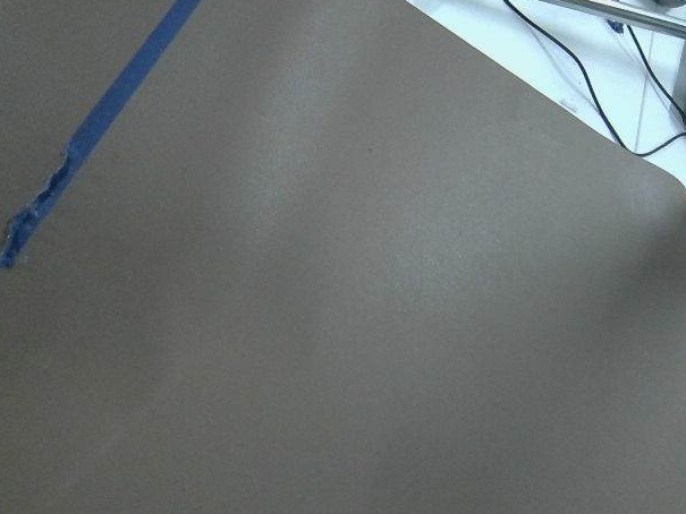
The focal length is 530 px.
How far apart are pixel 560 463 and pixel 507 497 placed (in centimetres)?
4.1

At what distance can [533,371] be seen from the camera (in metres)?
0.297

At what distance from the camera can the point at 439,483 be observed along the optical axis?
0.255 meters

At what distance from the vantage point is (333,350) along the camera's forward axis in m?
0.255

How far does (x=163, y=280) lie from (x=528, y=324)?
0.202m

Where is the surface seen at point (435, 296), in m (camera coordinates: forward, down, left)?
(0.286, 0.021, -0.051)

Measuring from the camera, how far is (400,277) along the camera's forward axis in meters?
0.281

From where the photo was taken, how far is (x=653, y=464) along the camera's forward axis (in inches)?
12.23

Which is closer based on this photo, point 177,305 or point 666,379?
point 177,305

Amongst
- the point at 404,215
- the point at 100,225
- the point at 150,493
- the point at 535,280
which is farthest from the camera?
the point at 535,280

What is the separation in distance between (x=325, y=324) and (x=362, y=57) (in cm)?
16.4

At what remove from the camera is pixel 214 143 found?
0.262 m

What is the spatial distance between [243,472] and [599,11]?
0.553 m

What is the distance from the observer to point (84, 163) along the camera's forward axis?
0.235 metres

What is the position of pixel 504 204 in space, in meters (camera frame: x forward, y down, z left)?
(0.324, -0.032, -0.099)

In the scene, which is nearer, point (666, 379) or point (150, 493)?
point (150, 493)

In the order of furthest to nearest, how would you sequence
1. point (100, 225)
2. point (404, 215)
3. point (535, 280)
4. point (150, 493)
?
point (535, 280) → point (404, 215) → point (100, 225) → point (150, 493)

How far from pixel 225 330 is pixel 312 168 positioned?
9.7 cm

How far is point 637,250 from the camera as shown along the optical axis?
1.177ft

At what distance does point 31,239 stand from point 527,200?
0.892 ft

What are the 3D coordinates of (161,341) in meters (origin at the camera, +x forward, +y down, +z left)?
(0.226, 0.036, 0.078)

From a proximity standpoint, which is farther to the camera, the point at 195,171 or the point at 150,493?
the point at 195,171

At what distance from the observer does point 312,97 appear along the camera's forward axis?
29.2cm
